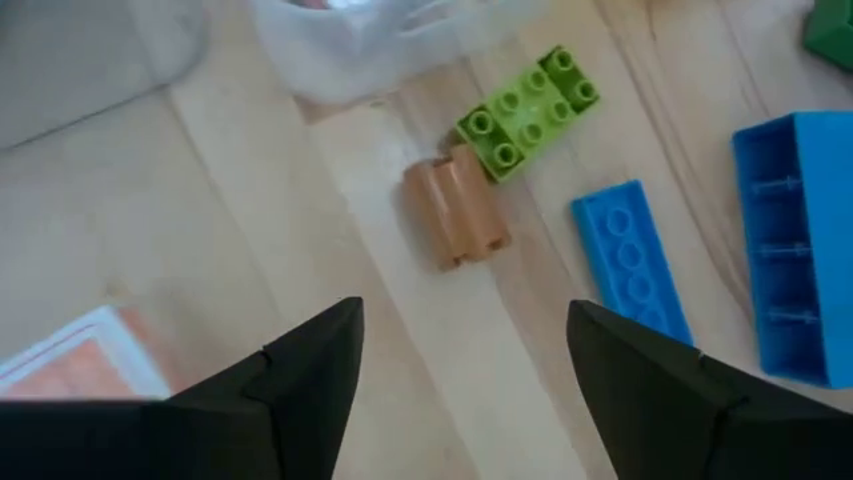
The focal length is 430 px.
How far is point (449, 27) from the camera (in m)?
0.199
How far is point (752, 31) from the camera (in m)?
0.238
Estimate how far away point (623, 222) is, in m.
0.202
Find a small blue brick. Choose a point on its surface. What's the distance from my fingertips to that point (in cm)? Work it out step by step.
Where the fingertips would meet: pixel (469, 316), depth ≈ 10.9 cm
Small blue brick: pixel (623, 247), depth ≈ 19.9 cm
Forward = object depth − fingertip depth = 19.9 − 10.9 = 9.0 cm
Right of the fingertips ≈ 8.0 cm
Down from the fingertips ≈ -1.6 cm
Straight-line distance = √(forward² + right² + down²) = √(9.0² + 8.0² + (-1.6)²) = 12.1 cm
